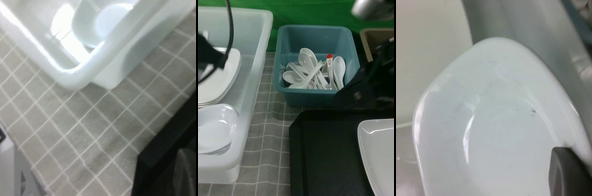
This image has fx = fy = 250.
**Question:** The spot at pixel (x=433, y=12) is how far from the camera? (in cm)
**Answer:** About 38.1 cm.

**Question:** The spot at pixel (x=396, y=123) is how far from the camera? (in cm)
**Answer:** About 34.0 cm.

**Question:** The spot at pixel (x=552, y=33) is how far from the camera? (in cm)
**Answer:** About 24.2 cm.

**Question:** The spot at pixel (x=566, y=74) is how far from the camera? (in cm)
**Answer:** About 23.7 cm.

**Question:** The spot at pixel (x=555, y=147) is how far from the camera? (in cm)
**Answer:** About 11.4 cm.

